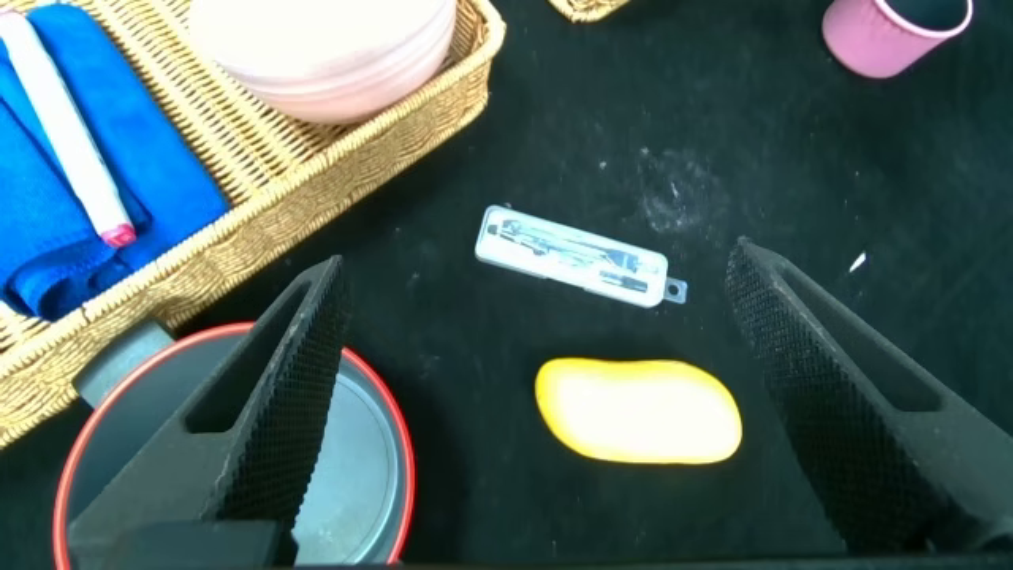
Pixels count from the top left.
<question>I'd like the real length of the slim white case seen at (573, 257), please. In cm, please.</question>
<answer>14.5</answer>
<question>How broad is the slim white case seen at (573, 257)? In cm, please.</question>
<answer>3.7</answer>
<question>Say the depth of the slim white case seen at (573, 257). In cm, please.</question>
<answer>33.2</answer>
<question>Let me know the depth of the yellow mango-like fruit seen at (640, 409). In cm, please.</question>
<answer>27.7</answer>
